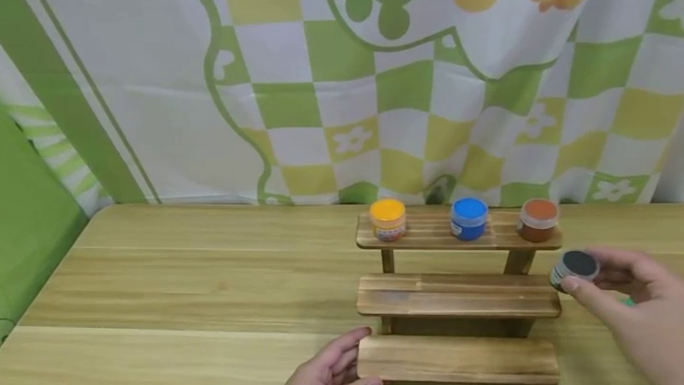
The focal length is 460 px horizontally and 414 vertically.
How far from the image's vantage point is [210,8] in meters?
0.497

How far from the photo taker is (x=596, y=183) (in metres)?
0.628

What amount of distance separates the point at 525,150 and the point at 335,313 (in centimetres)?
34.0

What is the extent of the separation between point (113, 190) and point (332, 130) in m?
0.415

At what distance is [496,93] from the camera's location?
1.699 ft

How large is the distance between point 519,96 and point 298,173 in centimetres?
31.0

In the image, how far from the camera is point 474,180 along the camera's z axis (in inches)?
25.16

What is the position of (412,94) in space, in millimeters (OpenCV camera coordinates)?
(87, -132, 569)

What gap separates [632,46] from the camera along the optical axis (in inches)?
19.21

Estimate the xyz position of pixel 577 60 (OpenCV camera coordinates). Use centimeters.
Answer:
(26.0, -16.1, 50.2)

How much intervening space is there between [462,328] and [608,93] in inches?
13.89

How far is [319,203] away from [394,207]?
1.002ft

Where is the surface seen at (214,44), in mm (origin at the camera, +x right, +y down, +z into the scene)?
(-136, -176, 526)

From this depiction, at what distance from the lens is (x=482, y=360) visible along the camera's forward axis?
43.5 cm

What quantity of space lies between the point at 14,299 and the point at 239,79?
0.443 m

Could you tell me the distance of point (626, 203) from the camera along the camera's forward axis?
646 mm

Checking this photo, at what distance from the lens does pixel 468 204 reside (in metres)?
0.420

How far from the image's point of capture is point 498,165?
0.615m
